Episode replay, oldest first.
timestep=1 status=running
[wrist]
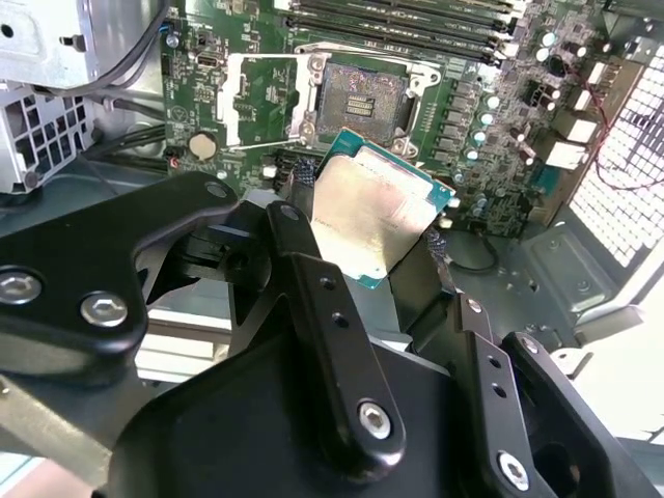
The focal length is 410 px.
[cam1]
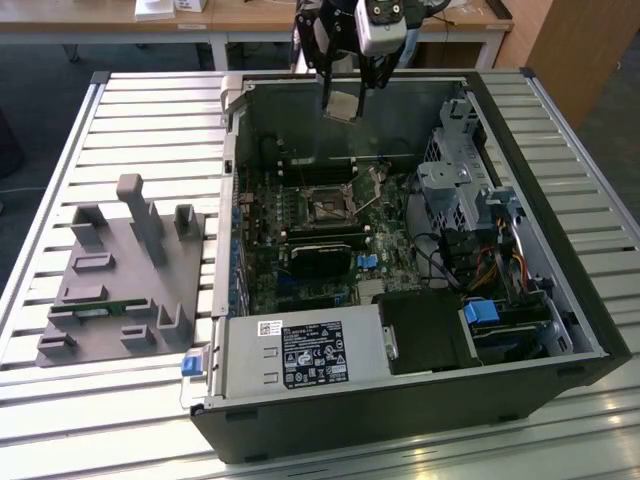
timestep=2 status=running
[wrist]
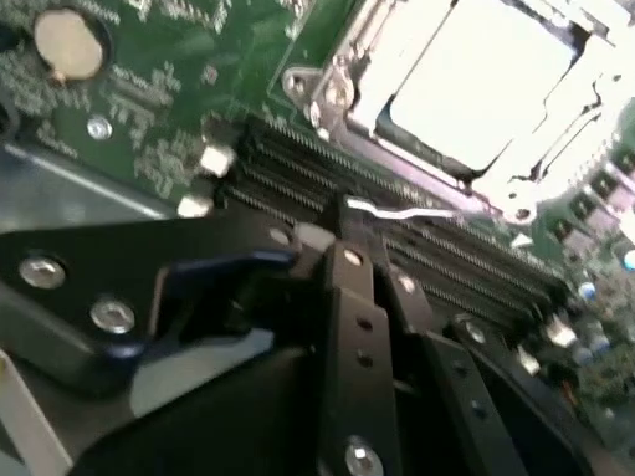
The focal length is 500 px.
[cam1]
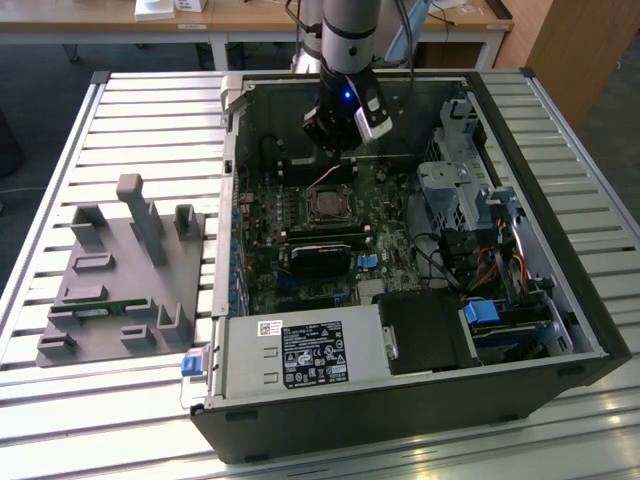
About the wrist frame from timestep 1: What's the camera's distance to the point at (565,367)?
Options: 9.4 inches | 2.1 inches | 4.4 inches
9.4 inches
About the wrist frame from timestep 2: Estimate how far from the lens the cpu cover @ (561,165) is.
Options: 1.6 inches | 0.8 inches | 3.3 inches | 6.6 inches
6.6 inches
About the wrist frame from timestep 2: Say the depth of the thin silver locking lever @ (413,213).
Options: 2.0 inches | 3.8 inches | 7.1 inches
7.1 inches
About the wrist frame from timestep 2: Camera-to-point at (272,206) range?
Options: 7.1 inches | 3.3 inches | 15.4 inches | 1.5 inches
7.1 inches
